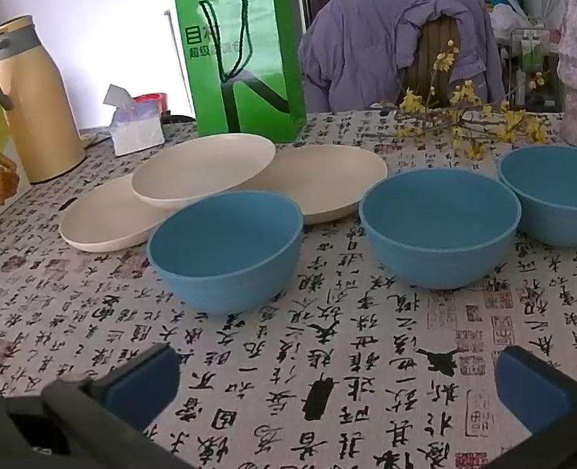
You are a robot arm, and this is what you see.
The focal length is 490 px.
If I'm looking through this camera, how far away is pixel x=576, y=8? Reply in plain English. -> Looks like 54.9 cm.
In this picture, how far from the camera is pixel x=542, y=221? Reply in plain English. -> Estimated at 42.2 cm.
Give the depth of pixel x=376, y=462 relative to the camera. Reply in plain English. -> 30.8 cm, roughly.
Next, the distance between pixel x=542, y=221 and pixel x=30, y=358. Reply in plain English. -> Close to 53.9 cm.
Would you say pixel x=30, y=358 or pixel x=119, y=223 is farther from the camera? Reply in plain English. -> Pixel x=119, y=223 is farther.
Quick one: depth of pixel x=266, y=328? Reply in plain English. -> 44.5 cm, roughly.
